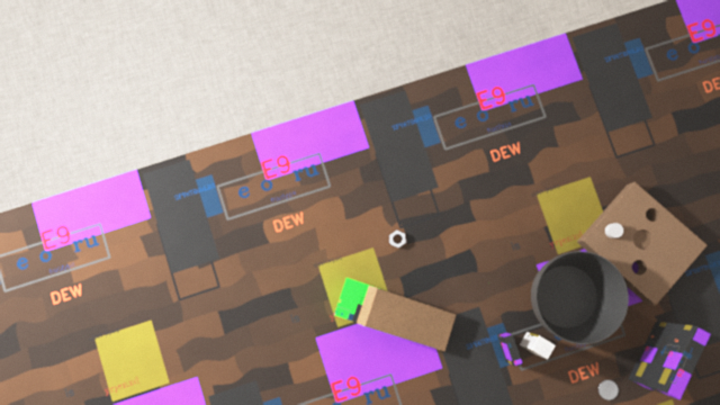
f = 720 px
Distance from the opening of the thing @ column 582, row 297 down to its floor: 7 centimetres
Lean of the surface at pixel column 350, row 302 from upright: 90°
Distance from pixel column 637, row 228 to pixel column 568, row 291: 12 centimetres
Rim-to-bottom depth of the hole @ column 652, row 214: 2 centimetres
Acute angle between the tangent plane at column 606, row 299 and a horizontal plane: 69°
